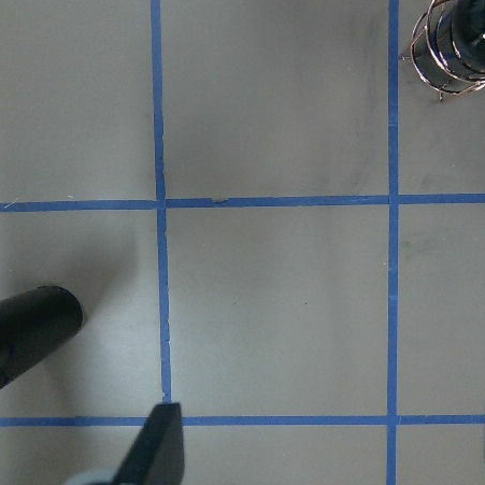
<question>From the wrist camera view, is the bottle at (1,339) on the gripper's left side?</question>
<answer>Yep.</answer>
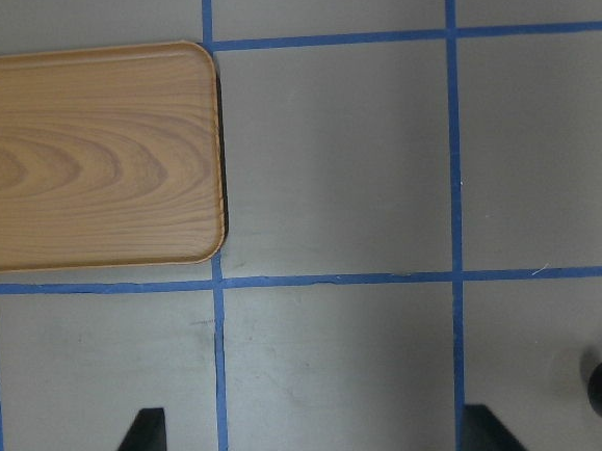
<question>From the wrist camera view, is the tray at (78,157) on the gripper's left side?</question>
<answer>Yep.</answer>
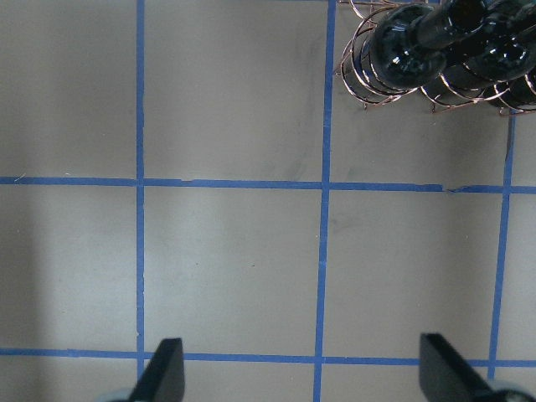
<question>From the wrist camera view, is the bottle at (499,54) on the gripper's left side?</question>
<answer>Nope.</answer>
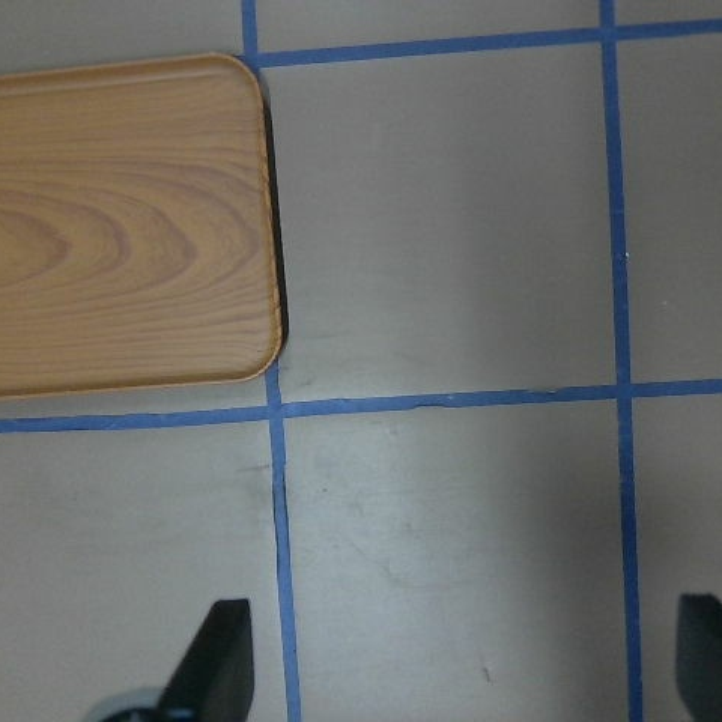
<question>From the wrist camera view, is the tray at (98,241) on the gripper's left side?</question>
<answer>Yep.</answer>
